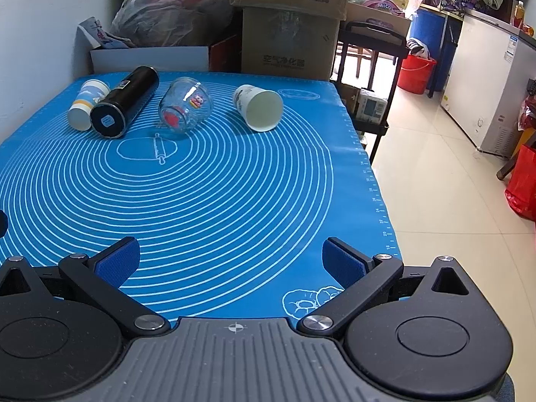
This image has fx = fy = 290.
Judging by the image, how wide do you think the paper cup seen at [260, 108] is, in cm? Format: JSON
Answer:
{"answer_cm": 8}
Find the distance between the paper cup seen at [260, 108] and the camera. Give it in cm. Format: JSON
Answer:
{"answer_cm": 43}
